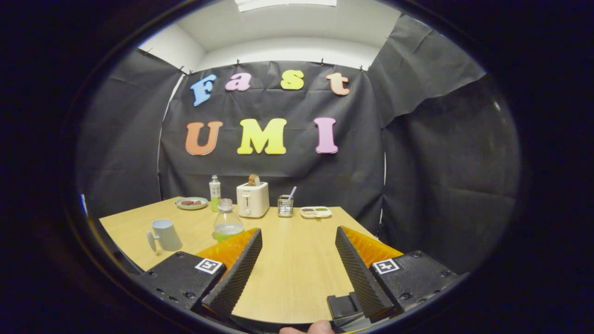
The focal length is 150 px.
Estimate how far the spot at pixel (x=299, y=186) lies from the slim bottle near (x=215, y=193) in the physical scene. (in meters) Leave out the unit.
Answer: 0.538
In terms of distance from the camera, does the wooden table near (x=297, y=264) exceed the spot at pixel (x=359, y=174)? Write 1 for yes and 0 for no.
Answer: 0
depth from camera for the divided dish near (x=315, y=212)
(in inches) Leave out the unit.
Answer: 29.3
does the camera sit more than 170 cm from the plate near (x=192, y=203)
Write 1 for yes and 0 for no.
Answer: 0
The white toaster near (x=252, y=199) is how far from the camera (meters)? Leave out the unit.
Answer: 0.680
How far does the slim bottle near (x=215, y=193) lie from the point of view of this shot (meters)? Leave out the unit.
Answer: 0.693
